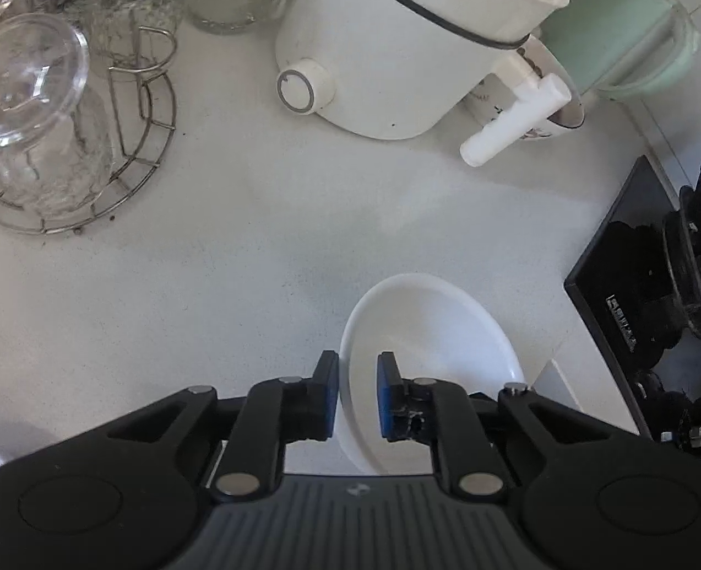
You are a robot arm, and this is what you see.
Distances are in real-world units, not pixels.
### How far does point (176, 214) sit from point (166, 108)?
85 millimeters.

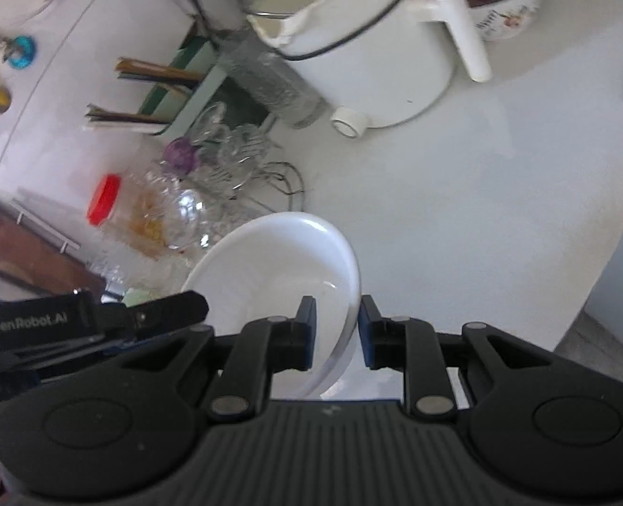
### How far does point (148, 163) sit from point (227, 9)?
271 millimeters.

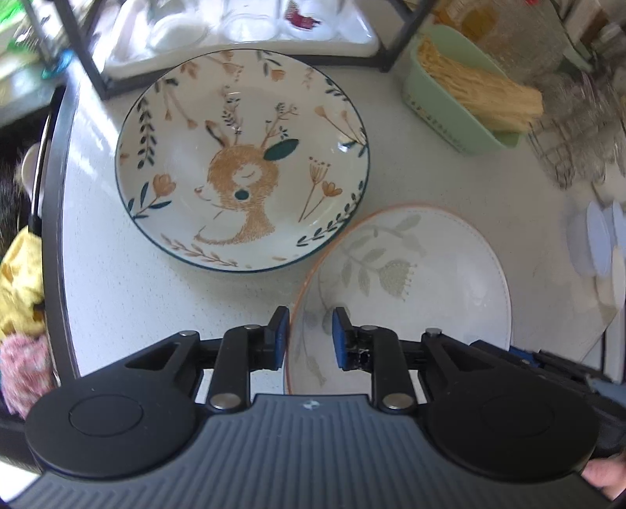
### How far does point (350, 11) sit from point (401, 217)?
257 millimeters.

